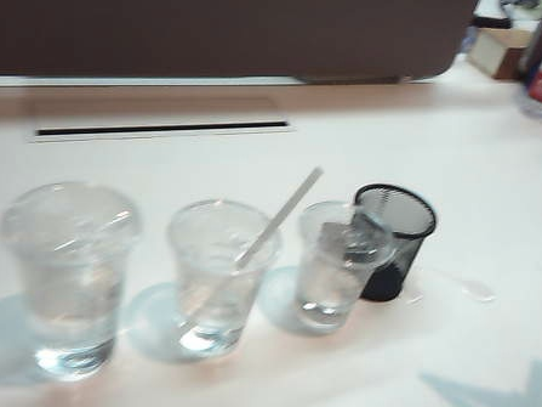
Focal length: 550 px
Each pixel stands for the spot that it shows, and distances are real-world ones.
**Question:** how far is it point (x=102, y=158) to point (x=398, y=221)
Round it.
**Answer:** 39cm

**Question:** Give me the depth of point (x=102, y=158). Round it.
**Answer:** 73cm

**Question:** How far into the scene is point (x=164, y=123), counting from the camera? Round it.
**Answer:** 83cm

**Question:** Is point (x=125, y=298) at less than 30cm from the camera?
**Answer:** no

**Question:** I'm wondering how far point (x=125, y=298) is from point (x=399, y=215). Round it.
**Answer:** 30cm

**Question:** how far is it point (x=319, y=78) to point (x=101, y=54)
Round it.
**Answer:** 39cm

